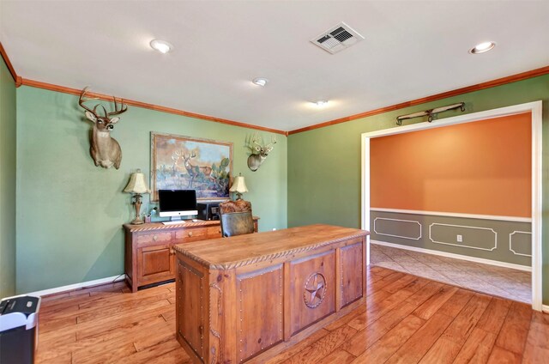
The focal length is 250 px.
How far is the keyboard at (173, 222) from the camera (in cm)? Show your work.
Opposite edges: (162, 223), (185, 221)
True span ≈ 32.2 cm
Span in the image = √((185 − 162)² + (223 − 221)²) = 23 px
Depth = focal length × true span ÷ span in the image = 250 × 32.2 ÷ 23 = 350.0 cm
